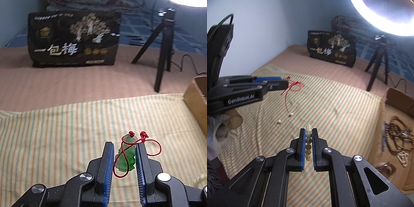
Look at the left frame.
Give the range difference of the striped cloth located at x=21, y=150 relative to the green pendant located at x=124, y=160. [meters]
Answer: 0.114 metres
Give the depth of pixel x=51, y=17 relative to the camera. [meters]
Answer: 0.320 metres
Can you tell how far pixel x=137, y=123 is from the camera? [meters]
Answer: 0.286 metres
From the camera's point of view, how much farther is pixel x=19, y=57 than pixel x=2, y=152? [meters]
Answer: 0.206 metres
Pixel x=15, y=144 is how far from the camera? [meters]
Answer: 0.233 metres
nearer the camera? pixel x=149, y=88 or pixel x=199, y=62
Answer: pixel x=149, y=88
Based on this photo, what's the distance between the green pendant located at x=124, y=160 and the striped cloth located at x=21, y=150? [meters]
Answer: 0.194 metres
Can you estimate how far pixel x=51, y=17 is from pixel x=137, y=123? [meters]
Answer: 0.310 metres
